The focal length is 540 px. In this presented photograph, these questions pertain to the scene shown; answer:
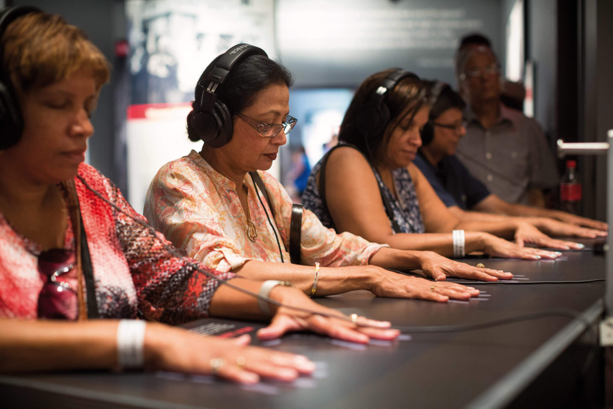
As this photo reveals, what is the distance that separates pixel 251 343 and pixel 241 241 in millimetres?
584

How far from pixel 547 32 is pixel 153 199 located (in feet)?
11.1

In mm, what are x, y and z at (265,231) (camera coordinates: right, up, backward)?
(-118, -78, -1567)

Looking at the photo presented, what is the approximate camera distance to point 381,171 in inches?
84.1

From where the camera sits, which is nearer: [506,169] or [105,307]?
[105,307]

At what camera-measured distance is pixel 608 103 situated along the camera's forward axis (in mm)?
2816

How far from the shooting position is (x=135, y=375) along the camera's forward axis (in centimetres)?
74

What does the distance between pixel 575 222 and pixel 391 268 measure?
154cm

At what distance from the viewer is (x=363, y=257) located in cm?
163

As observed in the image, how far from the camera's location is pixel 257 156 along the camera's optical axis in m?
1.47

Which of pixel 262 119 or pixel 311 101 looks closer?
pixel 262 119

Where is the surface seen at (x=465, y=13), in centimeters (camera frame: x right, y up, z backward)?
(131, 158, -448)

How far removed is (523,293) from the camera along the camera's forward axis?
4.12 feet

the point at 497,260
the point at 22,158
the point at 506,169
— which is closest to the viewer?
the point at 22,158

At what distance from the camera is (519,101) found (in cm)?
374

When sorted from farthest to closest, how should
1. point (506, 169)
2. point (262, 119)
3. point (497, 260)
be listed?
point (506, 169)
point (497, 260)
point (262, 119)

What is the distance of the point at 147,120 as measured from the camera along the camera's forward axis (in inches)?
153

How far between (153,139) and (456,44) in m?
2.55

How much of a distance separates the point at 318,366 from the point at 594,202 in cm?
278

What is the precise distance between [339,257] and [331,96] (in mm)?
3162

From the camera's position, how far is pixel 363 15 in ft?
14.6

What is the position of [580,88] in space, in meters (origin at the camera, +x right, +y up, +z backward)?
(1.58, 0.67, -3.13)

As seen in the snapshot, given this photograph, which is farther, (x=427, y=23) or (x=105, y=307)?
(x=427, y=23)
